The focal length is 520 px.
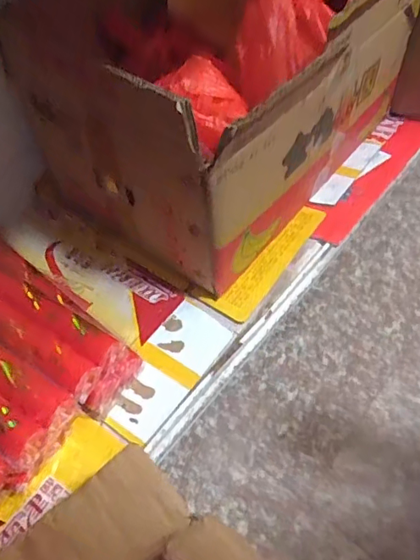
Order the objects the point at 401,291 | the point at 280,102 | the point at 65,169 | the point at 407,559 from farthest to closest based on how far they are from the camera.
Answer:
the point at 401,291 > the point at 65,169 > the point at 407,559 > the point at 280,102

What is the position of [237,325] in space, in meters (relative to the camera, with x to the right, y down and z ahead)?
(0.031, 0.051, 0.595)

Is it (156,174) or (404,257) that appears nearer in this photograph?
(156,174)

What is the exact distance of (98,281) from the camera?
2.095ft

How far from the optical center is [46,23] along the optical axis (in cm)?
48.1

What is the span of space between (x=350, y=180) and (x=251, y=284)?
0.222 meters

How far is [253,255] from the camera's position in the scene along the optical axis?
622 mm

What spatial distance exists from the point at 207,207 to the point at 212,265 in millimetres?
95

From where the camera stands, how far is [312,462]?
62.1 centimetres

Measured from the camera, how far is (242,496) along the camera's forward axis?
603 millimetres

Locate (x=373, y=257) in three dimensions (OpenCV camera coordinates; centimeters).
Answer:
(24.8, -3.4, 77.9)

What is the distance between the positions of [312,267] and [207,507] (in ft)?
0.966

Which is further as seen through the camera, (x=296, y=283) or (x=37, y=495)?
(x=296, y=283)

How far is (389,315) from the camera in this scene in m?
0.726

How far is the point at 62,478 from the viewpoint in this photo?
505 mm

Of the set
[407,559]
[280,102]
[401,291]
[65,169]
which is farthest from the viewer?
[401,291]

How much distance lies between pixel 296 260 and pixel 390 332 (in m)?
0.182

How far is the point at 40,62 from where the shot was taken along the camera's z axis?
1.646 ft

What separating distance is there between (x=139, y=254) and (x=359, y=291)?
12.82 inches

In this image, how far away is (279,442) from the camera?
637 mm

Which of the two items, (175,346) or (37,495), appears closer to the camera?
(37,495)

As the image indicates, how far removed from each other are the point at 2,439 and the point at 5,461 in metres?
0.020

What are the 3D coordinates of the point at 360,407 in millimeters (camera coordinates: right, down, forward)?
(187, 157, 656)
